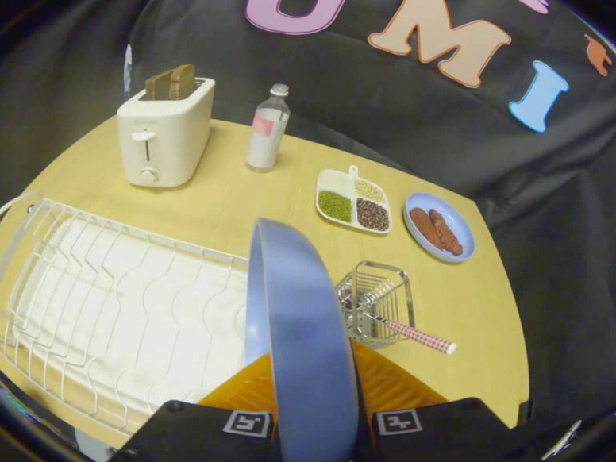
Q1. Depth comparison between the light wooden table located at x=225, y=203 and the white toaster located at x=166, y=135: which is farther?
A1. The light wooden table

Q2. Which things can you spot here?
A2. I can see a toaster with bread, a bottle, a divided dish, a plate of food, a wire dish rack, a wire basket with utensils and a blue dish.

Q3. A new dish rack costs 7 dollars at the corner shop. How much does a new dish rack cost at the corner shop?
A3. 7 dollars

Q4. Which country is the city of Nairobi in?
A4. Nairobi is in Kenya.

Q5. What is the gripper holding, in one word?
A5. Dish

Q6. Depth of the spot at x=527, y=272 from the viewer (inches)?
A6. 29.2 inches

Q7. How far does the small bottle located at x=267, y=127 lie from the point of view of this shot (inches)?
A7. 16.5 inches

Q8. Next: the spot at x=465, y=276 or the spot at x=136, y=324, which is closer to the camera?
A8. The spot at x=136, y=324

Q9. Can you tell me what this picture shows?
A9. A gripper holds a blue dish over a table set with kitchen items, in front of a dark cloth backdrop with colourful letters.

